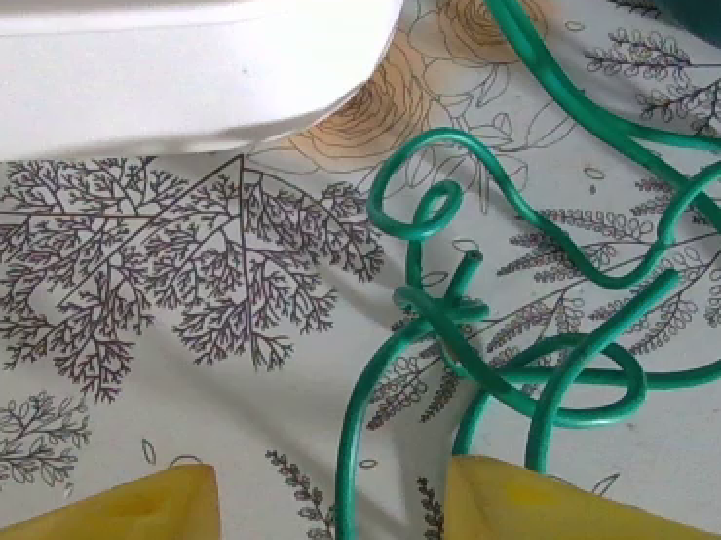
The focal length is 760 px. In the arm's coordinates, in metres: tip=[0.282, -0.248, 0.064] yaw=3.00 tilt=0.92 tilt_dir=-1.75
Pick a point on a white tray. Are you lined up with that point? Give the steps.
White tray: pixel (139, 45)
Spot straight below the gripper: (320, 532)
Gap right in the picture: about -0.028 m
Gap up in the picture: about 0.064 m
Picture right, in the arm's axes = (cos(yaw), sin(yaw)) = (cos(3.00), sin(3.00)) = (-0.990, 0.141)
Picture up, in the arm's axes = (-sin(yaw), cos(yaw)) = (-0.141, -0.990)
Move = gap right * picture right + gap up * picture up = -0.028 * (-0.990, 0.141) + 0.064 * (-0.141, -0.990) = (0.019, -0.067) m
New position = tip + move = (0.282, -0.248) + (0.019, -0.067) = (0.301, -0.315) m
Length of the move = sqrt(0.019^2 + (-0.067)^2) = 0.070 m
Lined up (within 0.02 m)? 0.070 >= 0.02, so no
